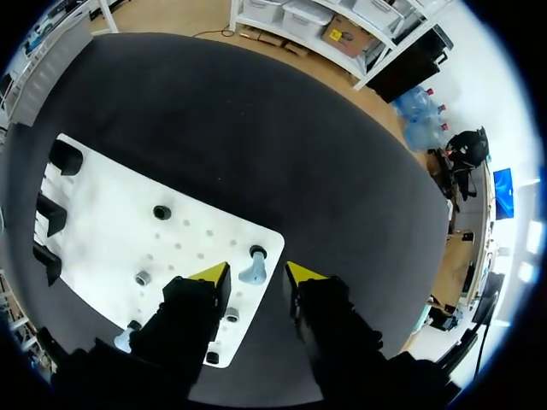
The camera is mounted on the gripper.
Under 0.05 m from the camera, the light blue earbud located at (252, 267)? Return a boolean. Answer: False
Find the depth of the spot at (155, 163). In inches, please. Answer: 5.3 in.
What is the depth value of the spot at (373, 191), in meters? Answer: 0.172 m.
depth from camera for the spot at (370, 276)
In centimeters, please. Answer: 16.4 cm.
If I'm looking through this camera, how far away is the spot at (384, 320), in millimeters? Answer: 167 mm.
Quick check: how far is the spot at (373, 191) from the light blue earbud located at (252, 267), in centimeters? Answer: 15.1 cm.
